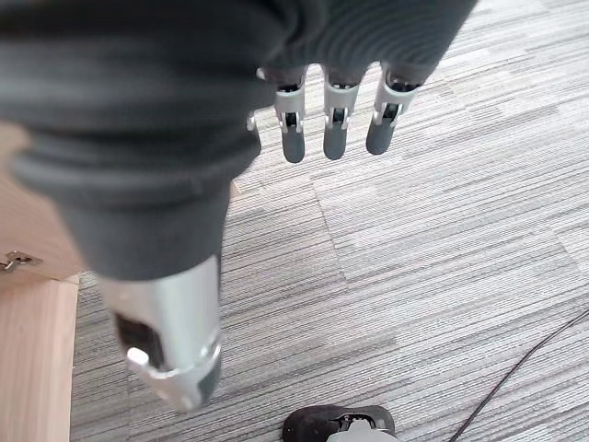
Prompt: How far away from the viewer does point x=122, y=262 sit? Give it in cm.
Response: 7.1 centimetres

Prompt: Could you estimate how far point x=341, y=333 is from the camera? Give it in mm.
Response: 488 millimetres

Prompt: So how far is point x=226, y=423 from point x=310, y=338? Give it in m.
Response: 0.182 metres

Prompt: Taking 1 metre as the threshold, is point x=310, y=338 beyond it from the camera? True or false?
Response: false

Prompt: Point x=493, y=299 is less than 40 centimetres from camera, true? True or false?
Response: false

